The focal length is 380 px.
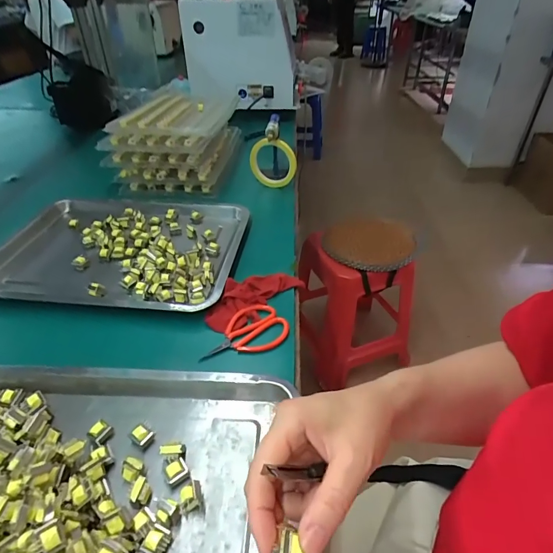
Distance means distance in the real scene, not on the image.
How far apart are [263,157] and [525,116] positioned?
2006 millimetres

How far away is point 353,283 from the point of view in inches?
41.52

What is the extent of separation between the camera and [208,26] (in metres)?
0.98

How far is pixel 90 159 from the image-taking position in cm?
100.1

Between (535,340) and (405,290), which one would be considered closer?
(535,340)

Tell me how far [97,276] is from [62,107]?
2.536 feet

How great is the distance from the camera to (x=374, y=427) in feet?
0.81

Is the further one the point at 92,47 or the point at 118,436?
the point at 92,47

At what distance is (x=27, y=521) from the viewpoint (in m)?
0.28

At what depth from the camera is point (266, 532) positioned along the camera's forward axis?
0.733 feet

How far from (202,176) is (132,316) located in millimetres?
347

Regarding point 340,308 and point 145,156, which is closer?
point 145,156

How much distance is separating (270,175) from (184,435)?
0.62m

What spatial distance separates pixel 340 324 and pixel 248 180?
502 mm

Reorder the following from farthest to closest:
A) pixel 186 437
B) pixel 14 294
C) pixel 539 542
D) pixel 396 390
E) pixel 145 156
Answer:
pixel 145 156 > pixel 14 294 > pixel 186 437 > pixel 396 390 > pixel 539 542

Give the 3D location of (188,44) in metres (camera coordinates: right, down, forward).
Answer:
(-0.243, -0.640, 1.056)

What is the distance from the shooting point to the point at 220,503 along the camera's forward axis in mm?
329

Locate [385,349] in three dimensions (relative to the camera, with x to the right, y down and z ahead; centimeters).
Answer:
(33.9, 22.9, 119.2)

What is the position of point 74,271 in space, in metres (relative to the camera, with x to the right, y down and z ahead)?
(-0.306, -0.008, 0.582)

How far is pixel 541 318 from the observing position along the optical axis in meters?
0.30

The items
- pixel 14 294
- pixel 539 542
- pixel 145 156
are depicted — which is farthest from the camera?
pixel 145 156

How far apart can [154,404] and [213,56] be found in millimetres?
1014

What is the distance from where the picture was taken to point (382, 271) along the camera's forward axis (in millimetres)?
1049
